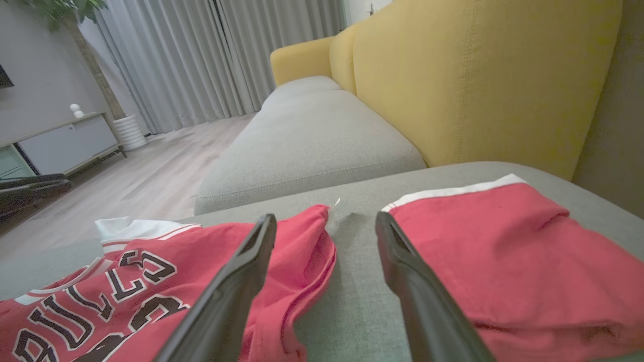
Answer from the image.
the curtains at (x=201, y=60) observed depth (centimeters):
310.8
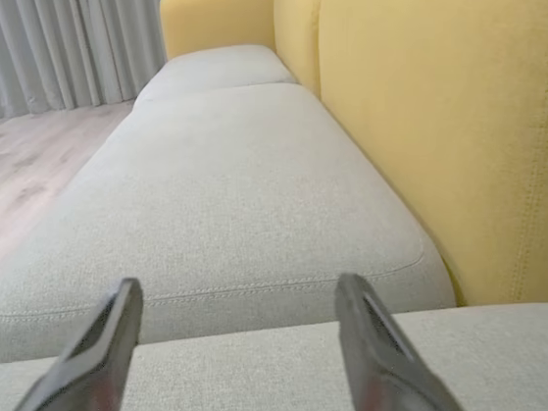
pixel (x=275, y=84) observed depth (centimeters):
140.6
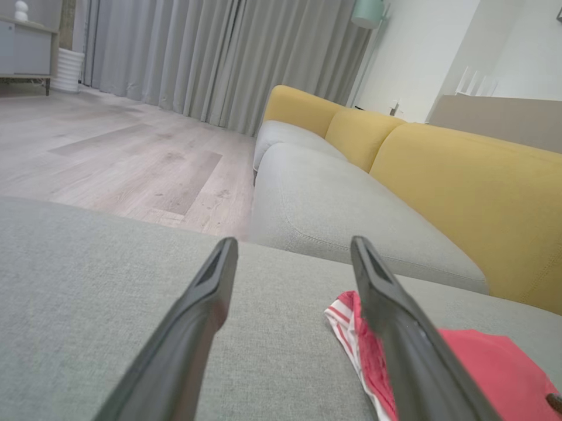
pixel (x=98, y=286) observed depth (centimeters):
23.6
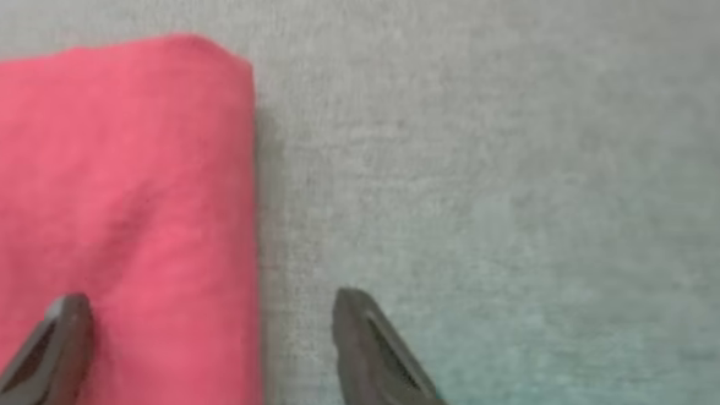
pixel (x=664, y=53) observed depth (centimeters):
16.7
